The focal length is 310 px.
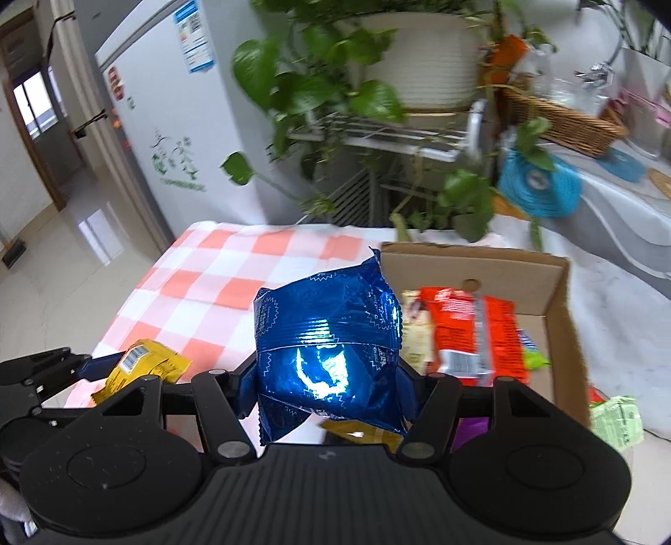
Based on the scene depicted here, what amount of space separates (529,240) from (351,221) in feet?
1.385

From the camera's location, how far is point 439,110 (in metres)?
0.307

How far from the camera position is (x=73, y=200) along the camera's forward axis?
81.04 inches

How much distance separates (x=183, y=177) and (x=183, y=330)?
373 millimetres

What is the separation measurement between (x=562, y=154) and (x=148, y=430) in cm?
46.5

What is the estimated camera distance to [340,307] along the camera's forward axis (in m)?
0.119

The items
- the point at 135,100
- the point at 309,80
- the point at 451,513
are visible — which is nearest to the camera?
the point at 451,513

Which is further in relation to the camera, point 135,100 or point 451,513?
point 135,100

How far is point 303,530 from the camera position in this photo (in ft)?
0.119

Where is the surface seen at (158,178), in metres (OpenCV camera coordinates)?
(-0.423, -0.273, 0.676)

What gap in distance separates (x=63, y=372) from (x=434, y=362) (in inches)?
11.13

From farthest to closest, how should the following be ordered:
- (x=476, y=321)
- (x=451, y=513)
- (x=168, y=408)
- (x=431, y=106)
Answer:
(x=431, y=106), (x=476, y=321), (x=168, y=408), (x=451, y=513)

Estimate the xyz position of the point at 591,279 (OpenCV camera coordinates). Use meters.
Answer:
(0.378, -0.011, 0.326)

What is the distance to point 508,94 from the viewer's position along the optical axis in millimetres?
308

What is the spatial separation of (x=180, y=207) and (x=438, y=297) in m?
0.683

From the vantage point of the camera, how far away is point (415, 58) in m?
0.259

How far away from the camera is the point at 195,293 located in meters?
0.417

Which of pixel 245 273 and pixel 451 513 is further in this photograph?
pixel 245 273

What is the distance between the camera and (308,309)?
12.1 centimetres

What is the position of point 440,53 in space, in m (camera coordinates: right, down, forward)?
(0.125, -0.254, 0.253)

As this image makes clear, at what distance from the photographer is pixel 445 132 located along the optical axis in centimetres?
31.2

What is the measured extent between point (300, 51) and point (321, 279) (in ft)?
1.384

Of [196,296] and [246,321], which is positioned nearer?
[246,321]
